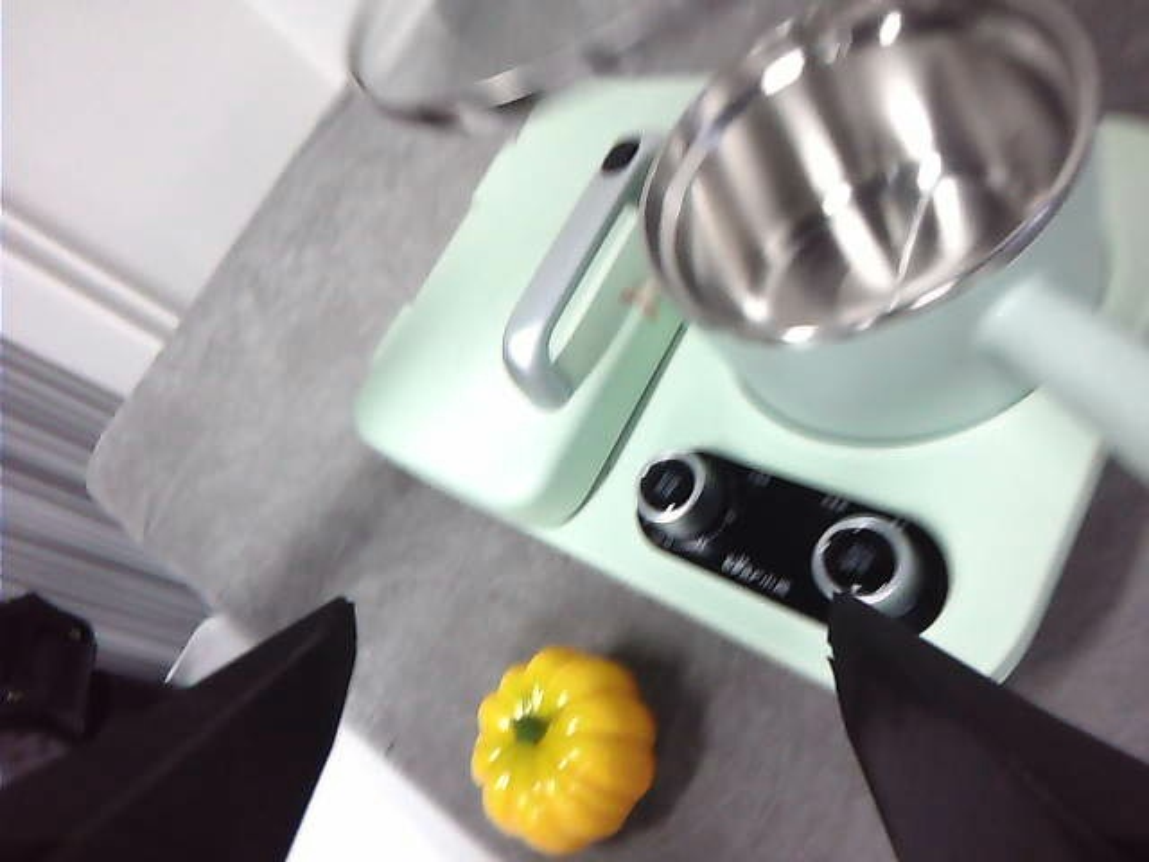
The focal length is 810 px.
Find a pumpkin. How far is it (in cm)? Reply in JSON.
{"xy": [561, 749], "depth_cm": 33.7}
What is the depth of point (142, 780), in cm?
7.5
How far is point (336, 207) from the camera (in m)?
0.766
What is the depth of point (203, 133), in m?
1.388
